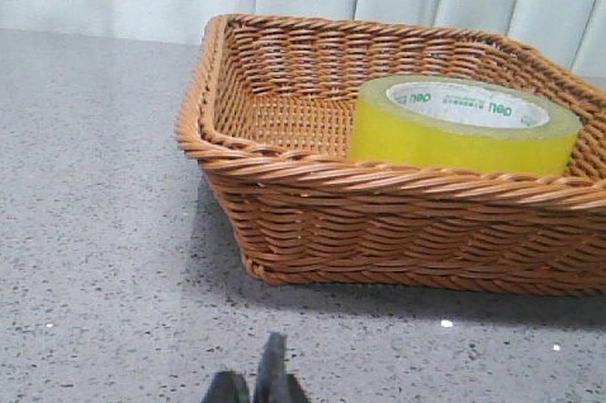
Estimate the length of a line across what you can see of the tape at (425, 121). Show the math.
Real size ≈ 10.3 cm
Edges: (356, 114), (577, 134)
Apparent size = √((577 - 356)² + (134 - 114)²) = 222 px
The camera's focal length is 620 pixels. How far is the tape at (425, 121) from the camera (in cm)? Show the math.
Depth = focal length × real size / apparent size = 620 × 10.3 / 222 = 28.8 cm
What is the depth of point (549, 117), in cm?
31.3
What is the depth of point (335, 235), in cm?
24.6
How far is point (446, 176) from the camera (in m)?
0.22
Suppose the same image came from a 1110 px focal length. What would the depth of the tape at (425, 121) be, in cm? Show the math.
Depth = focal length × real size / apparent size = 1110 × 10.3 / 222 = 51.5 cm
